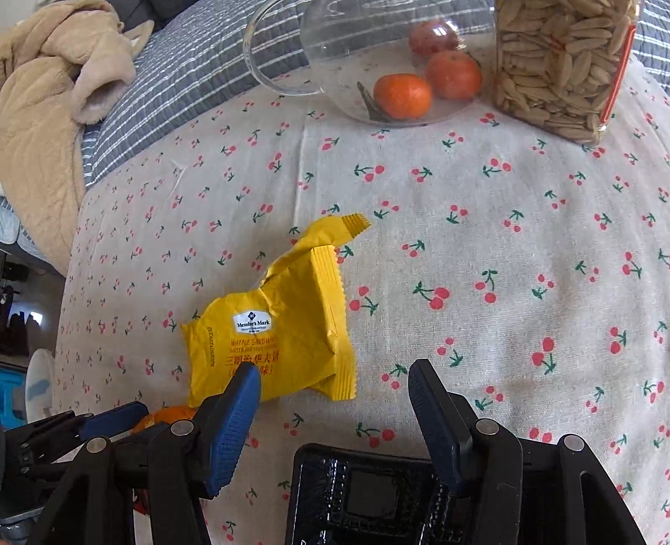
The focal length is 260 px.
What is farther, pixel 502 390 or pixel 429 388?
pixel 502 390

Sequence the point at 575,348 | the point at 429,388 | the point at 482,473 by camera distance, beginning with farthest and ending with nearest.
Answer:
the point at 575,348
the point at 429,388
the point at 482,473

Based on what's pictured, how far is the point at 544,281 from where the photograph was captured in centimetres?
13.6

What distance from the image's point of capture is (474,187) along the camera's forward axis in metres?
0.16

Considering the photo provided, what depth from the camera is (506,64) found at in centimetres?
11.3

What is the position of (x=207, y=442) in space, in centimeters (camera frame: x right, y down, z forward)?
(-3.6, 4.5, 6.5)

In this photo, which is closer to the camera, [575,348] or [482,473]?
[482,473]

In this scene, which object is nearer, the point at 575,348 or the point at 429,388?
the point at 429,388

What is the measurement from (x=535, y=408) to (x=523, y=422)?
0.01 metres

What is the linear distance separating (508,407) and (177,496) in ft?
0.52

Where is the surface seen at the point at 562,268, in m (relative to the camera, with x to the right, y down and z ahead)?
(0.138, -0.008, 0.134)

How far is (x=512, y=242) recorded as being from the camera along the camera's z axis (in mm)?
144

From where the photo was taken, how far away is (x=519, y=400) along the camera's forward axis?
126mm

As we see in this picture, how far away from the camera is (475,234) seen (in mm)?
151

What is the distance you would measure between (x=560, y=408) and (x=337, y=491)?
0.13 metres

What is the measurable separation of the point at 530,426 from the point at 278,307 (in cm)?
16.2

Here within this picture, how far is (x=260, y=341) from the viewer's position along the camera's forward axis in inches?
6.32

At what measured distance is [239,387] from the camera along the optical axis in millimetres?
92

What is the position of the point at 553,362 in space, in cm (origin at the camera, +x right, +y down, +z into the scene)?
(12.4, 4.6, 12.3)

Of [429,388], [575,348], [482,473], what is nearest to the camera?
[482,473]

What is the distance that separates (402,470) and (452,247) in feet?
0.40

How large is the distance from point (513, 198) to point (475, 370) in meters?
0.10

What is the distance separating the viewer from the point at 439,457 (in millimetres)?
72
